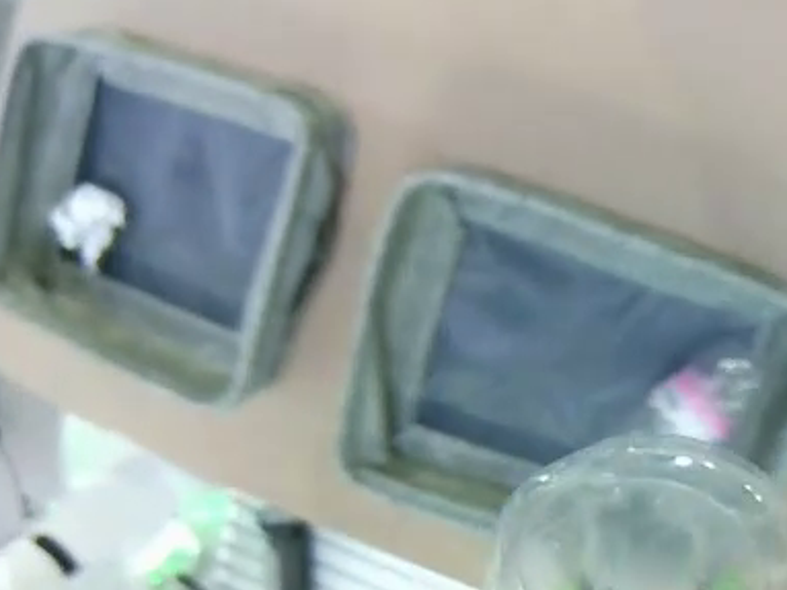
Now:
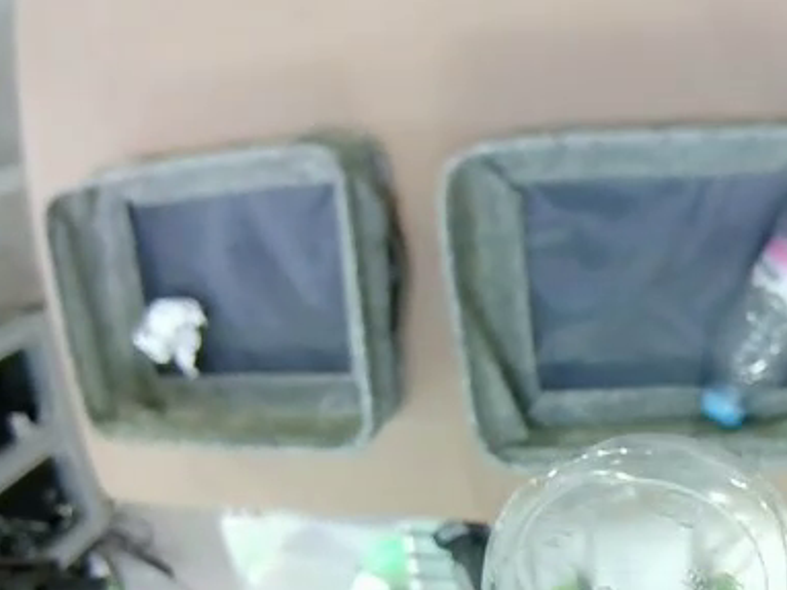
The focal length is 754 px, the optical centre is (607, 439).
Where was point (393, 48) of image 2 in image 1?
[408, 39]
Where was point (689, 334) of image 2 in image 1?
[573, 424]
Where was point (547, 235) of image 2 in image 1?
[475, 279]
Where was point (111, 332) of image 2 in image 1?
[33, 194]
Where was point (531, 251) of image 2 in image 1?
[453, 288]
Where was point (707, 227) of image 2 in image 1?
[628, 331]
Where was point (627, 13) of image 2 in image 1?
[640, 100]
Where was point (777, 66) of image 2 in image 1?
[756, 208]
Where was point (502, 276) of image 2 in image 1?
[417, 301]
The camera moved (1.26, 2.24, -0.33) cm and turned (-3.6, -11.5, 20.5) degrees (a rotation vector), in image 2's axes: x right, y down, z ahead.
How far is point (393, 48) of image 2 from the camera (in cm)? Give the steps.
Match in image 1: (408, 39)
Lens distortion: too large to triangulate
Estimated depth ≈ 47.2 cm
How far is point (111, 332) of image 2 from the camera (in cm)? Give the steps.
Match in image 1: (33, 194)
Lens distortion: too large to triangulate
Estimated depth ≈ 56.6 cm
